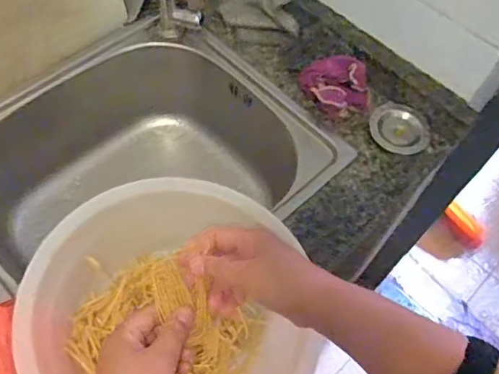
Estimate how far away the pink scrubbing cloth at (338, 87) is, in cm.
69.1
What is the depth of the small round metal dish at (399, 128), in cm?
70.1
